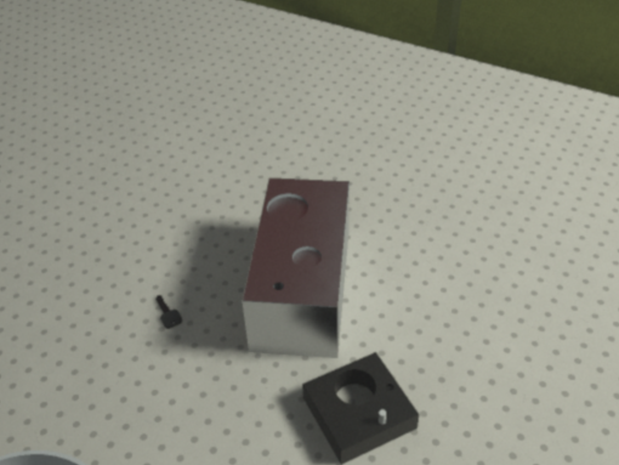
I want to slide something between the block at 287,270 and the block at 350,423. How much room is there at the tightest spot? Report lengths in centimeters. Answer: Approx. 2.5 cm.
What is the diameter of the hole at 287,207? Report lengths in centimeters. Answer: Approx. 4.4 cm.
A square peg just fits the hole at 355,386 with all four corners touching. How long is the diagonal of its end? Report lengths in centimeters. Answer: Approx. 3.8 cm.
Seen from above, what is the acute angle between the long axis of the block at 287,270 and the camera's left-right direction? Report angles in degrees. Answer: Approx. 84°.
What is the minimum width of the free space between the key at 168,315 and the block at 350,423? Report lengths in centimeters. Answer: Approx. 15.7 cm.
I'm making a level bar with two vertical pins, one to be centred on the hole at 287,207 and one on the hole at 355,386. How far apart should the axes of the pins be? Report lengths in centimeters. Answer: Approx. 19.5 cm.
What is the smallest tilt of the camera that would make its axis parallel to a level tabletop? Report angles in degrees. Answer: Approx. 45°.
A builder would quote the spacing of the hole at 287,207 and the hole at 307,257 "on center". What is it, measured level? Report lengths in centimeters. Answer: Approx. 7.5 cm.
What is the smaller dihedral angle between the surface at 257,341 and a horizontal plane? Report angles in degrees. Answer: Approx. 90°.
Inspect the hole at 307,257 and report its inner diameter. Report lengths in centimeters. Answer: Approx. 2.9 cm.
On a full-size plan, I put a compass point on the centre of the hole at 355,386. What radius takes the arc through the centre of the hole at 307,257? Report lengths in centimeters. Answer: Approx. 12.0 cm.
